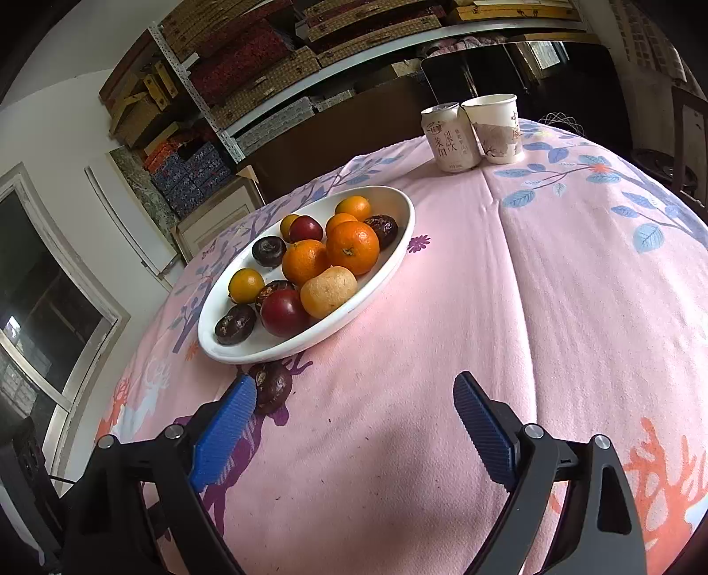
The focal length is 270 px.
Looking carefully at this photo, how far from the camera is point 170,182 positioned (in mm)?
1205

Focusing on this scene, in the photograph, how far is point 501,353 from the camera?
0.445 feet

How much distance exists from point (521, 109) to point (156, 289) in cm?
289.9

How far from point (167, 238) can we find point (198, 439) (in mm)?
1685

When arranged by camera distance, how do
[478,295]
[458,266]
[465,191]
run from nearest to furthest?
[478,295]
[458,266]
[465,191]

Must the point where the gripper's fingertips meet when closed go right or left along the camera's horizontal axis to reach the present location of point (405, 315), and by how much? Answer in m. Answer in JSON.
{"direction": "right", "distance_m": 0.034}

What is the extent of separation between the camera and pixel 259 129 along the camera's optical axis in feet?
3.33

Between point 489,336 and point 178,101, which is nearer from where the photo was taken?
point 489,336

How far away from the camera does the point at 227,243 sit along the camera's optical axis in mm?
556

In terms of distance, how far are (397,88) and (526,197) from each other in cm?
95.6

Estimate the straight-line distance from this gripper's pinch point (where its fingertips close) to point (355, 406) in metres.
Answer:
0.04

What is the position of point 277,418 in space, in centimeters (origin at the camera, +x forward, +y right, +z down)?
(17.8, -5.7, 8.4)

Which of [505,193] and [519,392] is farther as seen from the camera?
[505,193]

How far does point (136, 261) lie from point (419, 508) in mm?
1598

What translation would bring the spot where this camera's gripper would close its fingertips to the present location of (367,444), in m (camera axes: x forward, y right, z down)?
(0.009, 0.005, 0.044)

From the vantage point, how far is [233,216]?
119.2cm

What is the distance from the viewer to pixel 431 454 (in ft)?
0.39

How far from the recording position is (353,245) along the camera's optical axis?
208mm

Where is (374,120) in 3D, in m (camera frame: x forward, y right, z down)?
(0.921, 0.072, -0.727)

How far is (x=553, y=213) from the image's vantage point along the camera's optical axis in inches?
7.00

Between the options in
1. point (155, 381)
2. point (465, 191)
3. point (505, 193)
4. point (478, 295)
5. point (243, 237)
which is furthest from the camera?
point (243, 237)

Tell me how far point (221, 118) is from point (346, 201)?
3.729 feet

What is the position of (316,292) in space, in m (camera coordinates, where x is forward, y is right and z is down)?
(0.186, -0.027, -0.006)

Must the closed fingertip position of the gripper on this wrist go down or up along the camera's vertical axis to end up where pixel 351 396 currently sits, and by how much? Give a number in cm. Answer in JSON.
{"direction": "down", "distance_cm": 2.4}

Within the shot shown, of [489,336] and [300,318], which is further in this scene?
[300,318]

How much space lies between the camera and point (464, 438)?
0.12m

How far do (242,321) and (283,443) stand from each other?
0.405 ft
